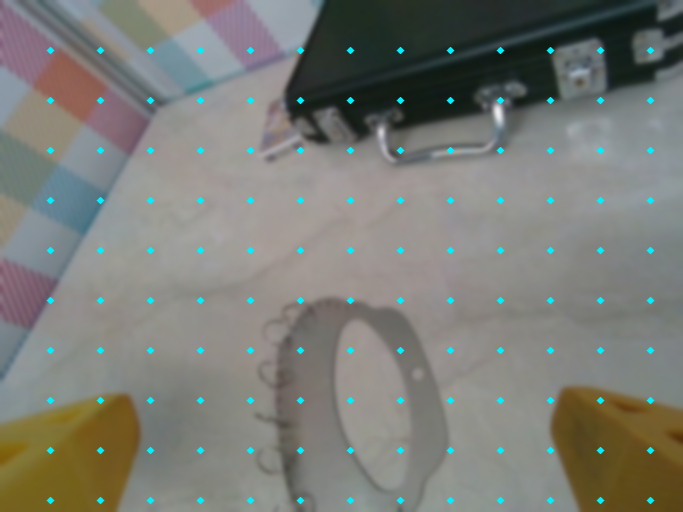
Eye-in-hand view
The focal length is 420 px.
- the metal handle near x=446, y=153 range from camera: 12.7 inches
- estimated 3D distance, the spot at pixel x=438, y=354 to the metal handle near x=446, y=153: 6.1 inches
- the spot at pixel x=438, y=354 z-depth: 10.3 inches
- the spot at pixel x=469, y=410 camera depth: 9.3 inches
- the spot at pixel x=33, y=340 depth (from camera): 23.7 inches
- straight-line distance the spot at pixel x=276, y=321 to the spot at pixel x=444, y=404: 6.2 inches
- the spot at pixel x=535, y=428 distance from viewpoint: 8.4 inches
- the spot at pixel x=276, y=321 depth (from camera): 13.8 inches
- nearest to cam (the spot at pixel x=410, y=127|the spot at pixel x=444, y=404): The spot at pixel x=444, y=404
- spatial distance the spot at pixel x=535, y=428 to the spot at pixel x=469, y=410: 1.4 inches
